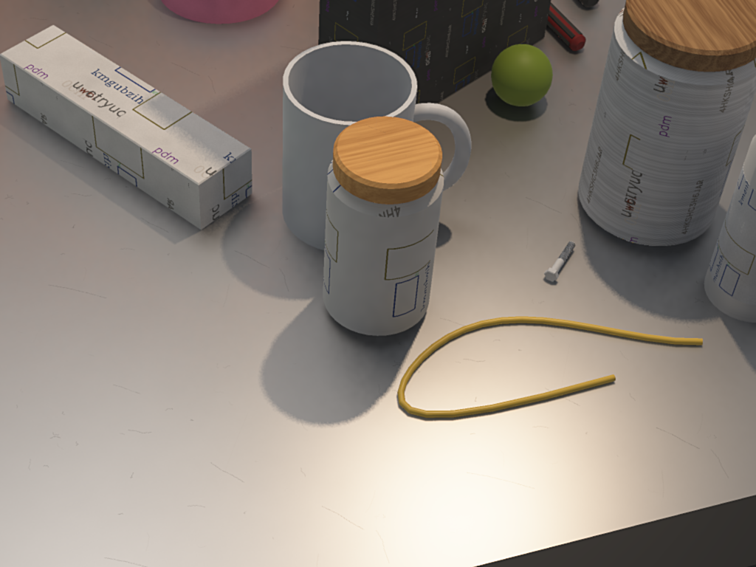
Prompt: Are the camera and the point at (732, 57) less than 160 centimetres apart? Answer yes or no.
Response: Yes.

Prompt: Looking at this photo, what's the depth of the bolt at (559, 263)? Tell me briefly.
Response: Somewhere near 82.7 centimetres.

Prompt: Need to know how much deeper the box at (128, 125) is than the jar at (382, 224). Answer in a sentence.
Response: The gap is 13.0 centimetres.

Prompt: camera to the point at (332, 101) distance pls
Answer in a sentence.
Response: The point at (332, 101) sits about 83.9 centimetres away.

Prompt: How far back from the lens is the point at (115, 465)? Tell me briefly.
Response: About 71.2 centimetres from the camera.

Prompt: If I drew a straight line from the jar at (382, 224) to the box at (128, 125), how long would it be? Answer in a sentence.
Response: That's roughly 21.6 centimetres.

